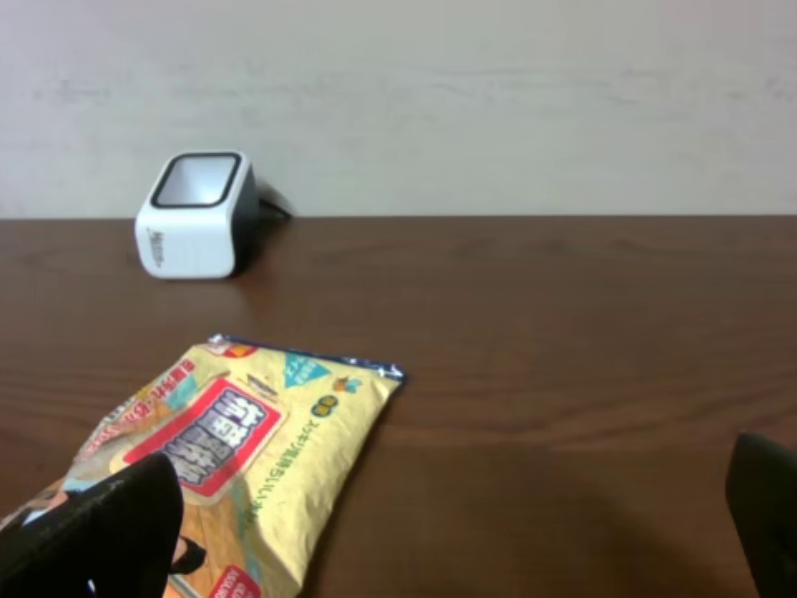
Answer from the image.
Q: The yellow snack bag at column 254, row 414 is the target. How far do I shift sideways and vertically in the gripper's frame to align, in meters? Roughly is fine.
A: left by 0.10 m and down by 0.11 m
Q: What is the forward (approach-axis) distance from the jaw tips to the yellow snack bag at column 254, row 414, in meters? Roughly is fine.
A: approximately 0.17 m
